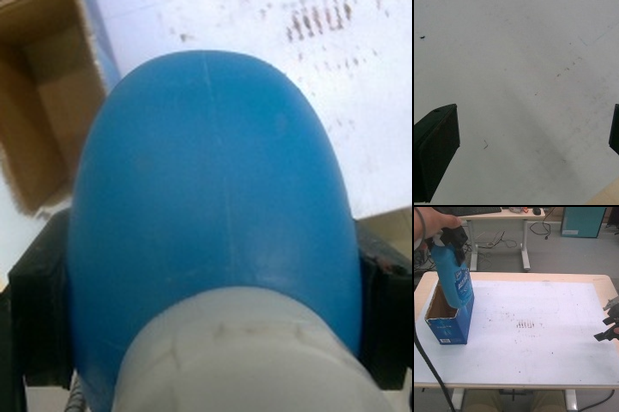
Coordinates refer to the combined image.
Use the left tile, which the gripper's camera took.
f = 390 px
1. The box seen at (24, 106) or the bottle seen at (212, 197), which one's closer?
bottle
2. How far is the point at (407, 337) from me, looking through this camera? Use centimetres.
8.1
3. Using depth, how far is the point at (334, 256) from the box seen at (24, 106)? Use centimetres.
36.5
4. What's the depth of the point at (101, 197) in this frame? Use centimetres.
7.5
